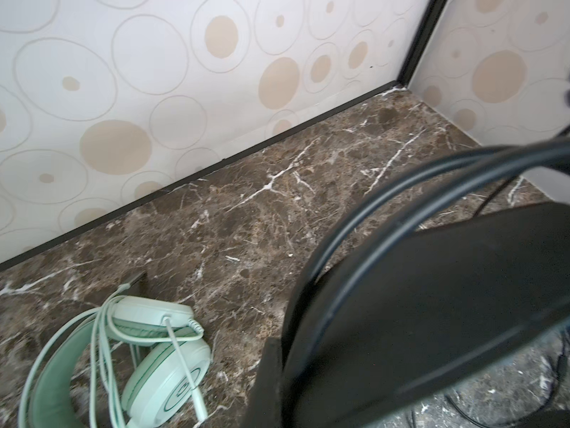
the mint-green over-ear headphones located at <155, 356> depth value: 0.271 metres.
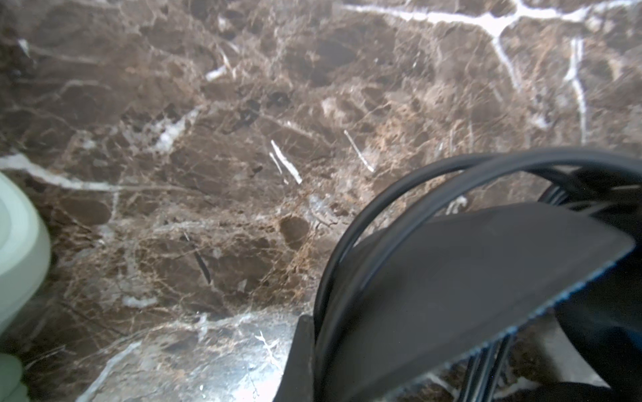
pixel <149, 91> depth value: 0.113 metres.
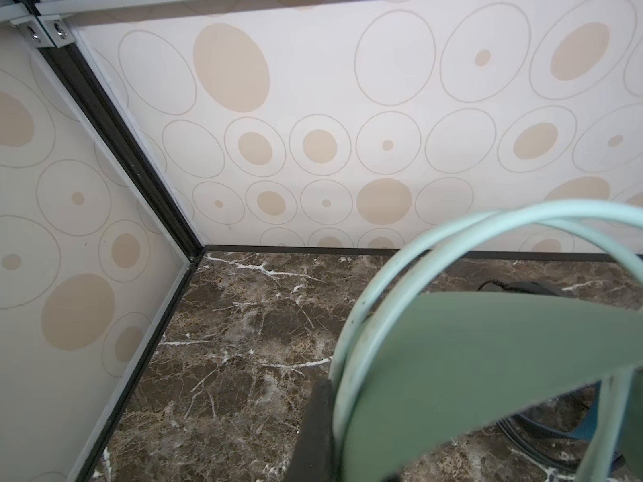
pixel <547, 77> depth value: 0.333 metres.
